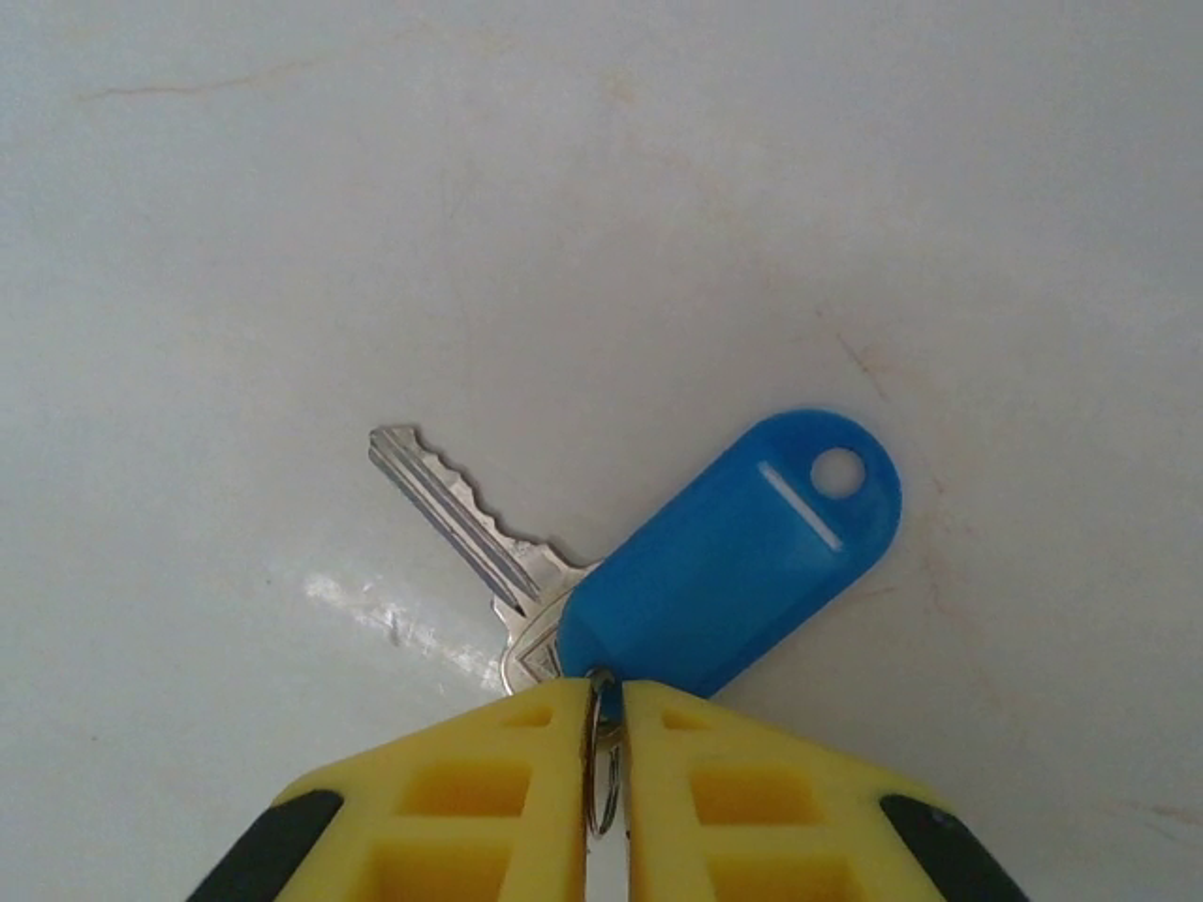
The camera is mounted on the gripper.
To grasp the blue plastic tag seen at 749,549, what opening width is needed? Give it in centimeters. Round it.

~2 centimeters.

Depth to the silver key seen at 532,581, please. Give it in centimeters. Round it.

~10 centimeters.

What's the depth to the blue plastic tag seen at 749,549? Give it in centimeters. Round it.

~9 centimeters.

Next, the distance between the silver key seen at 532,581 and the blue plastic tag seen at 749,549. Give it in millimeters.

~30 millimeters.

